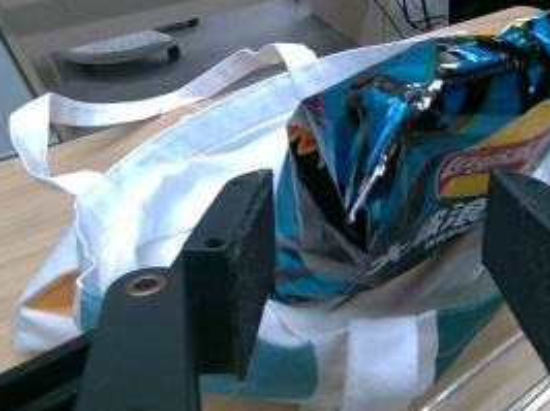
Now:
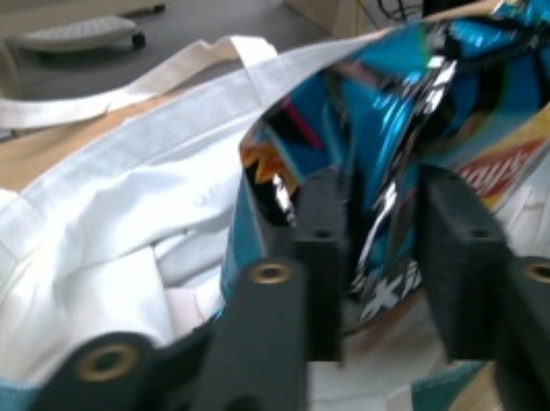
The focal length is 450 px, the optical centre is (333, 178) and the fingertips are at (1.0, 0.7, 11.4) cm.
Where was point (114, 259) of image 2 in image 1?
[176, 234]
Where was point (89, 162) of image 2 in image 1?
[157, 151]
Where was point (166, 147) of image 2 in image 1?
[220, 140]
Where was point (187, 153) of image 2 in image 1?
[236, 146]
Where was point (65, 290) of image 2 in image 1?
[141, 256]
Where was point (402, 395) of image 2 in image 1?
[429, 319]
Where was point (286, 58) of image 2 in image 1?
[325, 62]
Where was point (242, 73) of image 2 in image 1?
[286, 75]
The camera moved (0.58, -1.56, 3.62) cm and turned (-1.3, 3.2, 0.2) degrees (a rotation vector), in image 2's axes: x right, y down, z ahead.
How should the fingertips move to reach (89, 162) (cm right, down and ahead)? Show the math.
Same point in image 1: (157, 151)
Lens distortion: small
Corrected for the turn = (157, 151) rotated by (1.3, -3.2, -0.2) degrees = (127, 141)
Parallax in x = 127 - 89 = 38 px
Pixels from centre = 127 - 333 = -206 px
Depth = (focal length × move right - pixels from centre × move ahead) / parallax = (450 × 0.58 - (-206) × 3.62) / 38 = (261 - (-745.72)) / 38 = 1006.72 / 38 = 26.5 cm
Right of the camera = (x - centre x) × depth / focal length = (89 - 333) × 26.5 / 450 = -14.4 cm
Down from the camera = (y - centre y) × depth / focal length = (162 - 178) × 26.5 / 450 = -0.9 cm
From the fingertips = (right, down, depth) - fingertips = (-14.4, -0.9, 26.5) - (1.0, 0.7, 11.4) = (-15.4, -1.6, 15.1) cm
Between the fingers? no
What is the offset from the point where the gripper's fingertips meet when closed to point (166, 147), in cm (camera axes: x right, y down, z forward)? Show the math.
Same point in image 1: (220, 140)
Lens distortion: small
Corrected for the turn = (220, 140) rotated by (1.3, -3.2, -0.2) degrees = (192, 129)
Parallax in x = 192 - 166 = 26 px
Pixels from centre = 192 - 333 = -141 px
Depth = (focal length × move right - pixels from centre × move ahead) / parallax = (450 × 0.58 - (-141) × 3.62) / 26 = (261 - (-510.42)) / 26 = 771.42 / 26 = 29.7 cm
Right of the camera = (x - centre x) × depth / focal length = (166 - 333) × 29.7 / 450 = -11.0 cm
Down from the camera = (y - centre y) × depth / focal length = (147 - 178) × 29.7 / 450 = -2.0 cm
From the fingertips = (right, down, depth) - fingertips = (-11.0, -2.0, 29.7) - (1.0, 0.7, 11.4) = (-12.0, -2.7, 18.3) cm
Between the fingers? no
